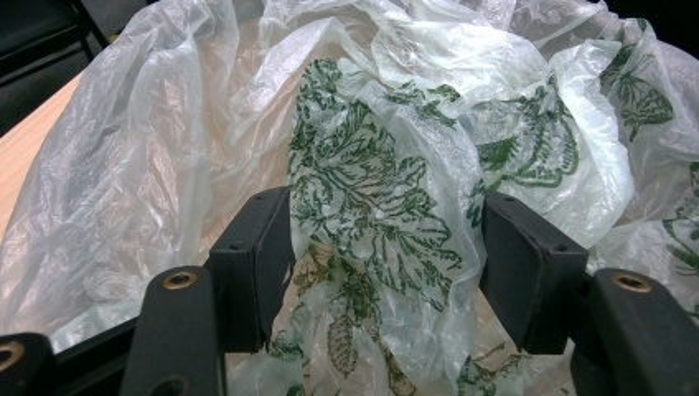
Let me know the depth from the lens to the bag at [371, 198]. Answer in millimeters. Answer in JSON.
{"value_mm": 96}
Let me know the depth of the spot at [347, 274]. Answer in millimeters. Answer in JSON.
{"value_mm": 103}
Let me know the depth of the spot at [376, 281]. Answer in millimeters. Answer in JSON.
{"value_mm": 97}
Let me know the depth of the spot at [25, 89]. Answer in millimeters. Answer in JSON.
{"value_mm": 1344}
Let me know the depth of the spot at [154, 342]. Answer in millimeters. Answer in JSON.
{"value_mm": 50}
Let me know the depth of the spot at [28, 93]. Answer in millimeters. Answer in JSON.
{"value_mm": 1335}
